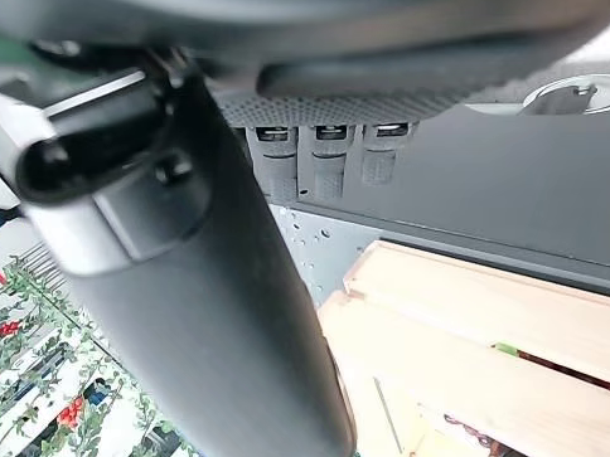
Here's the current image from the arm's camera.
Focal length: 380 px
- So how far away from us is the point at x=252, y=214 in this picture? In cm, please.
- About 6.8cm
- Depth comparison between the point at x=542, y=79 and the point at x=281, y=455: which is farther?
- The point at x=542, y=79
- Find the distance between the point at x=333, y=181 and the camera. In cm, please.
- About 18.0cm
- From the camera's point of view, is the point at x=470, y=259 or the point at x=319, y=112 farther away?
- The point at x=470, y=259
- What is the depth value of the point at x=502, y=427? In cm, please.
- About 26.0cm
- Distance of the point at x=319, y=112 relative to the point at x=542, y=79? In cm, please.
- About 57.0cm
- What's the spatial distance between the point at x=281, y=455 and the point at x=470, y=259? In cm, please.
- About 32.8cm
